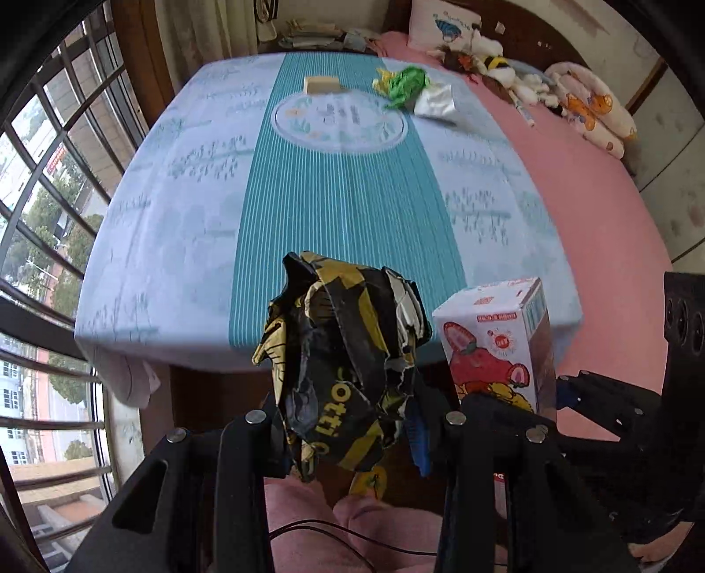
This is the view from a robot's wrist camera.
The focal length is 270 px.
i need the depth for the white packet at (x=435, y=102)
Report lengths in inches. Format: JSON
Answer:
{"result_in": 12.9}
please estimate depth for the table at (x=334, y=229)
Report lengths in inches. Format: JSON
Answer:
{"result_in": 10.5}
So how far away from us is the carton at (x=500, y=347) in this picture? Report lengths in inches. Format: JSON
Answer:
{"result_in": 4.3}
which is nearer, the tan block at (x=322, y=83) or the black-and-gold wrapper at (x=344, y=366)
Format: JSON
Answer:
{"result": "black-and-gold wrapper"}
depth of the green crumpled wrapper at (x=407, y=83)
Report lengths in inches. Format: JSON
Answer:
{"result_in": 12.5}
